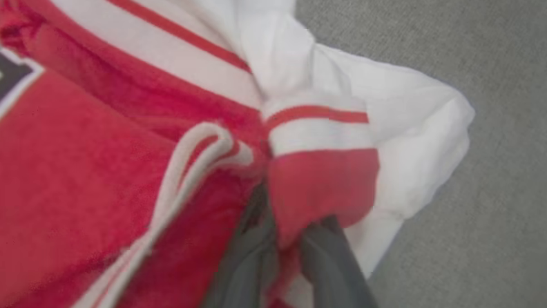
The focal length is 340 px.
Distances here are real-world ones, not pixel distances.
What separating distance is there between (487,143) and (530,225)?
41mm

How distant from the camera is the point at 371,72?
149 millimetres

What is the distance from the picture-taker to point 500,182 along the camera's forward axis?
14.3 cm

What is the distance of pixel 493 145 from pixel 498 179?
1.6 cm

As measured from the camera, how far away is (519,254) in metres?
0.134

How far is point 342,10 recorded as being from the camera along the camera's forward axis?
0.533 ft

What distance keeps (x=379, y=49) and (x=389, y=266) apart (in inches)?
3.85

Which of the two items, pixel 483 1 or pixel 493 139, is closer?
pixel 493 139

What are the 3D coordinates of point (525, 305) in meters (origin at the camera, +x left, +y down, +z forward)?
(-0.104, 0.063, 0.128)

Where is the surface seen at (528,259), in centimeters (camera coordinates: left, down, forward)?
(-10.9, 4.5, 13.3)

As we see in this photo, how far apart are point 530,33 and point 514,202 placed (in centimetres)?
9.6

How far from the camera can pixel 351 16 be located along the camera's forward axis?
16.1 cm

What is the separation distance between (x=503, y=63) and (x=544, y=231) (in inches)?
3.33

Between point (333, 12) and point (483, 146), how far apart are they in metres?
0.095

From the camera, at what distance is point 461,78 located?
0.156 metres

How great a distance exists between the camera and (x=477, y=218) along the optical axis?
13.8 centimetres

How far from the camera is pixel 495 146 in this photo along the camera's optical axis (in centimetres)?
14.7

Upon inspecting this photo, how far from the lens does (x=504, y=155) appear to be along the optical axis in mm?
146

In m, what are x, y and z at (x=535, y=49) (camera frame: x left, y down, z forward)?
(-0.139, -0.056, 0.165)
